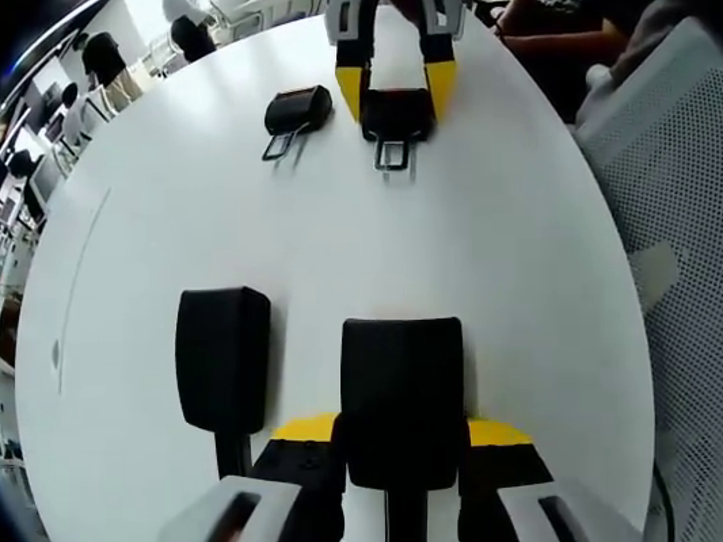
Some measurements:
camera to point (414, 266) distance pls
0.147 m.

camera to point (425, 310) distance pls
0.137 m.

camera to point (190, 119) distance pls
0.274 m.

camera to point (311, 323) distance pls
0.144 m.

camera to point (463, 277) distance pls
0.140 m.

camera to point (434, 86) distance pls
0.169 m.

